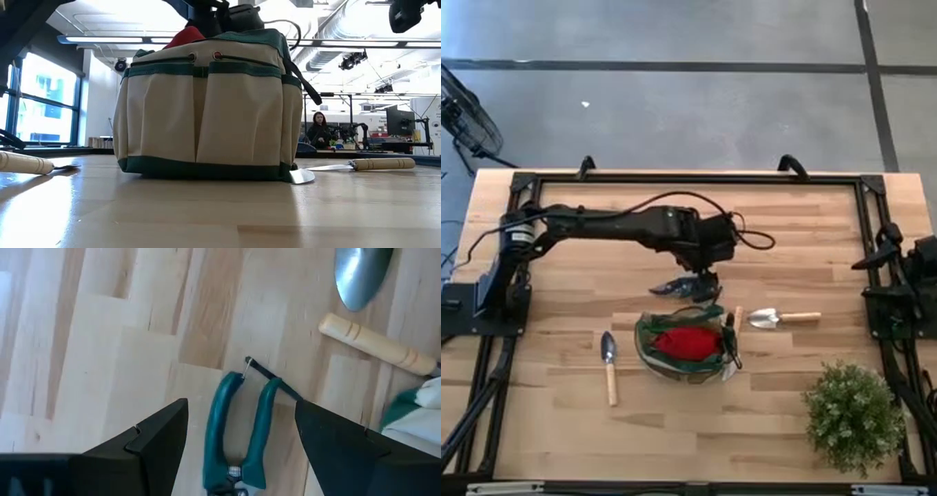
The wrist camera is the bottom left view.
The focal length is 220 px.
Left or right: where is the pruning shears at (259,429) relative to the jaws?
right
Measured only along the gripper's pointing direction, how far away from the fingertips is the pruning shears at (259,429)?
53 millimeters
